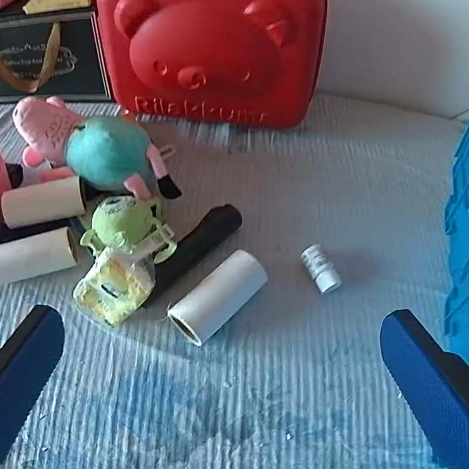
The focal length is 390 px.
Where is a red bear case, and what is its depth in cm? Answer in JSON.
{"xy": [212, 46], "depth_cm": 44.1}
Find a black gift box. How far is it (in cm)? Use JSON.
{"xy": [34, 62], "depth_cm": 55.2}
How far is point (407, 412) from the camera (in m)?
0.319
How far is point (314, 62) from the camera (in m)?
0.466
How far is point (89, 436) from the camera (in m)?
0.308
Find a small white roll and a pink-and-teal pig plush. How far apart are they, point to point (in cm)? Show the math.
Small white roll: at (321, 269), depth ≈ 40.2 cm
Pink-and-teal pig plush: at (87, 146), depth ≈ 40.8 cm
Difference in the image plane ≈ 28.9 cm
Depth difference = 40.8 - 40.2 = 0.6 cm
Distance = √(difference in the image plane² + depth difference²) = √(28.9² + 0.6²) = 28.9 cm
